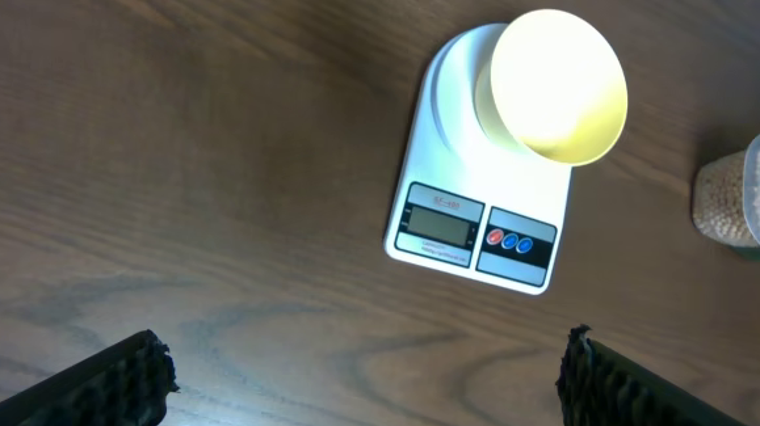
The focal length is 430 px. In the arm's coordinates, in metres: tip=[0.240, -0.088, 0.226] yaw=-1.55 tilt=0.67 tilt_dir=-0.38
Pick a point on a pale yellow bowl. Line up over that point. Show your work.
Pale yellow bowl: pixel (551, 96)
Spot straight below the gripper: (274, 302)
Gap right in the picture: about 0.216 m
Gap up in the picture: about 0.170 m
Picture right, in the arm's axes = (cos(yaw), sin(yaw)) = (cos(-1.55), sin(-1.55)) = (0.021, -1.000)
Picture up, in the arm's axes = (-sin(yaw), cos(yaw)) = (1.000, 0.021)
Move = gap right * picture right + gap up * picture up = 0.216 * (0.021, -1.000) + 0.170 * (1.000, 0.021) = (0.175, -0.212) m
Target = tip + move = (0.240, -0.088) + (0.175, -0.212) = (0.415, -0.300) m
Length of the move = sqrt(0.175^2 + (-0.212)^2) = 0.275 m
Lined up to begin with (within 0.02 m)? 0.275 >= 0.02, so no
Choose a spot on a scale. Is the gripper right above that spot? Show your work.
Scale: pixel (481, 194)
Spot straight below the gripper: (274, 302)
Gap right in the picture: about 0.161 m
Gap up in the picture: about 0.088 m
Picture right, in the arm's axes = (cos(yaw), sin(yaw)) = (cos(-1.55), sin(-1.55)) = (0.021, -1.000)
Picture up, in the arm's axes = (-sin(yaw), cos(yaw)) = (1.000, 0.021)
Move = gap right * picture right + gap up * picture up = 0.161 * (0.021, -1.000) + 0.088 * (1.000, 0.021) = (0.091, -0.159) m
Target = tip + move = (0.240, -0.088) + (0.091, -0.159) = (0.331, -0.247) m
Length of the move = sqrt(0.091^2 + (-0.159)^2) = 0.183 m
Lined up (within 0.02 m)? 0.183 >= 0.02, so no
